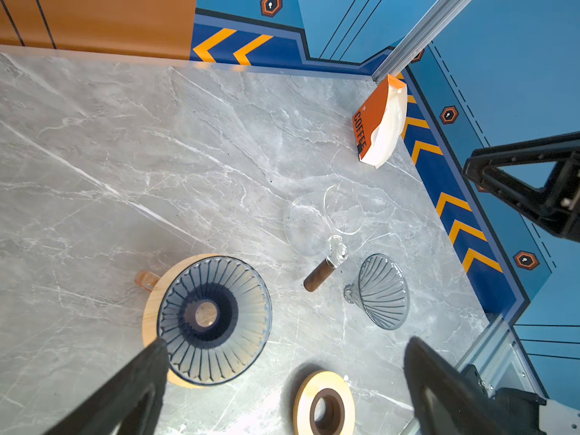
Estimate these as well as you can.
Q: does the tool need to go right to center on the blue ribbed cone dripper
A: Nope.
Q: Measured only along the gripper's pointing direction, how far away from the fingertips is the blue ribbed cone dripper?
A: 8.9 cm.
